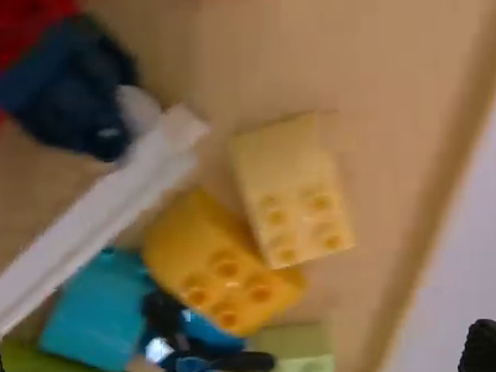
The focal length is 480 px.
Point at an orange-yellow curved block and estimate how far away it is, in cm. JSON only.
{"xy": [219, 262], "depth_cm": 17.4}
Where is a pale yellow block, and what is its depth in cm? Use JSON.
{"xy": [295, 189], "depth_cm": 16.5}
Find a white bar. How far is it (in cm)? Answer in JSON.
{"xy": [83, 221], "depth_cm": 14.5}
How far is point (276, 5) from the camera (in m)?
0.16
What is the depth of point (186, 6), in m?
0.16
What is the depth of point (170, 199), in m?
0.19
